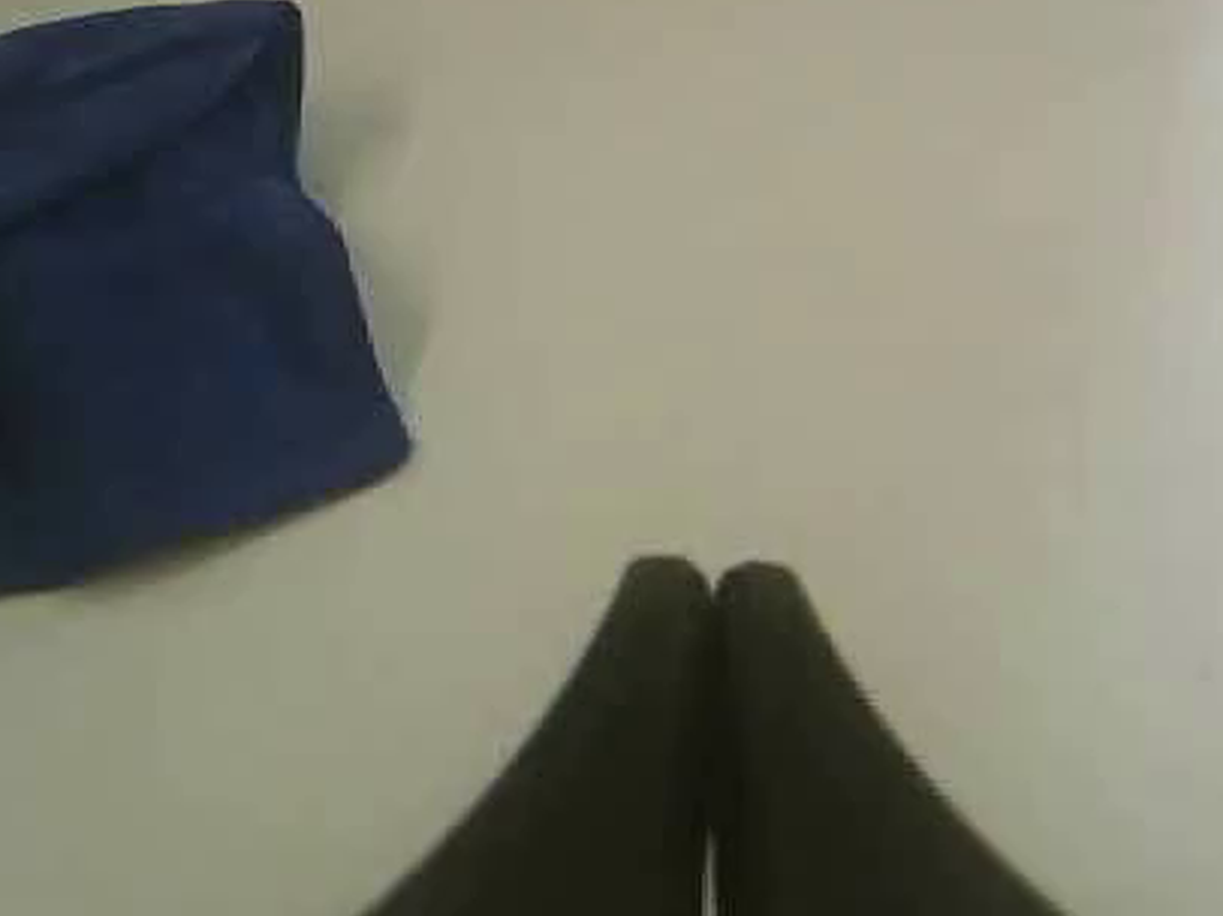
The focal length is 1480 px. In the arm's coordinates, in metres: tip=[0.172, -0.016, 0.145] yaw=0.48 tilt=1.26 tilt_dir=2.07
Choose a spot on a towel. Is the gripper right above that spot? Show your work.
Towel: at (31, 299)
Where the gripper would land: below the image
Error right in the image ≈ -0.163 m
Error up in the image ≈ 0.202 m
Image right, in the arm's axes = (cos(yaw), sin(yaw)) = (cos(0.48), sin(0.48)) = (0.887, 0.462)
Image up, in the arm's axes = (-sin(yaw), cos(yaw)) = (-0.462, 0.887)
Move = error right × image right + error up × image up = -0.163 × (0.887, 0.462) + 0.202 × (-0.462, 0.887) = (-0.238, 0.104) m
Goal = tip + move = (0.172, -0.016) + (-0.238, 0.104) = (-0.066, 0.088) m
Distance to move = √((-0.238)² + 0.104²) = 0.260 m
Lined up (within 0.02 m)? 0.260 ≥ 0.02, so no
